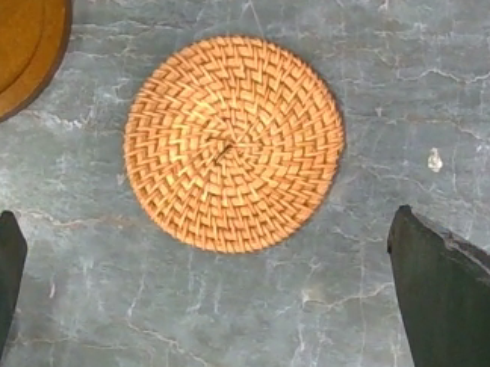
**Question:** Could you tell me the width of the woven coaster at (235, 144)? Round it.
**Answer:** about 10 centimetres

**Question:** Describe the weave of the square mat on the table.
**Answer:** The woven mat is round, not square, with strands spiralling out from its centre.

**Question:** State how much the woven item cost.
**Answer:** Can't tell from the photo.

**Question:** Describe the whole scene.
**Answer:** A round, tan woven mat lies on a grey-green surface with pale, vein-like markings. Part of a smooth brown object with a curved edge shows in the top left corner. Dark gripper fingers reach in from the left and right edges.

